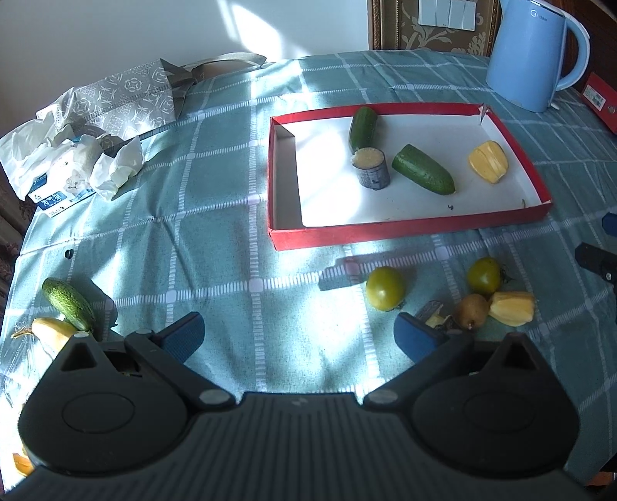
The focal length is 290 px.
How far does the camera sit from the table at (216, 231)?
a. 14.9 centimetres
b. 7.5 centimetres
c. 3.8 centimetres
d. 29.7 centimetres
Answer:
d
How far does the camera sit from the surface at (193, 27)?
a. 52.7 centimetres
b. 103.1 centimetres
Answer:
a
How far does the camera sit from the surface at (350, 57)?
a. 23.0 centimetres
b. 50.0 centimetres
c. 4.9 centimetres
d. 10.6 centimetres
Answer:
b
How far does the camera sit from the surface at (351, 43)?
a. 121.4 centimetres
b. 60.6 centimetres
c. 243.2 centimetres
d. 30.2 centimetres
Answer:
b
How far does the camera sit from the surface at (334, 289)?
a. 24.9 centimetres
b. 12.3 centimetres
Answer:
a
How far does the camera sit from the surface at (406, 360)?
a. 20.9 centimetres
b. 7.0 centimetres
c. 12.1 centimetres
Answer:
a
